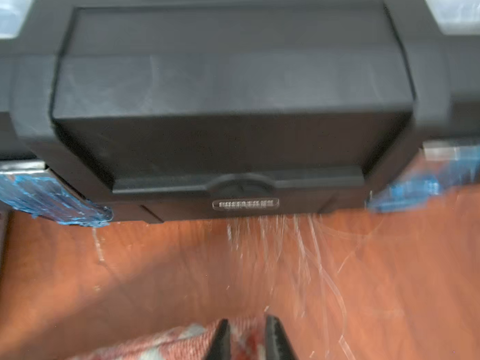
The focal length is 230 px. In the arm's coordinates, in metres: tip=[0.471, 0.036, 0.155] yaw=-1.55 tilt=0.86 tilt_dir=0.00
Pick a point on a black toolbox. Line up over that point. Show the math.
Black toolbox: at (232, 106)
Where the gripper would land: (251, 318)
Gap right in the image ≈ -0.010 m
Gap up in the image ≈ 0.085 m
Image right, in the arm's axes = (cos(yaw), sin(yaw)) = (cos(-1.55), sin(-1.55)) = (0.021, -1.000)
Image up, in the arm's axes = (-sin(yaw), cos(yaw)) = (1.000, 0.021)
Move = gap right × image right + gap up × image up = -0.010 × (0.021, -1.000) + 0.085 × (1.000, 0.021) = (0.085, 0.012) m
Goal = tip + move = (0.471, 0.036) + (0.085, 0.012) = (0.556, 0.048) m
Distance to move = √(0.085² + 0.012²) = 0.086 m
Already lined up (within 0.02 m)? 0.086 ≥ 0.02, so no
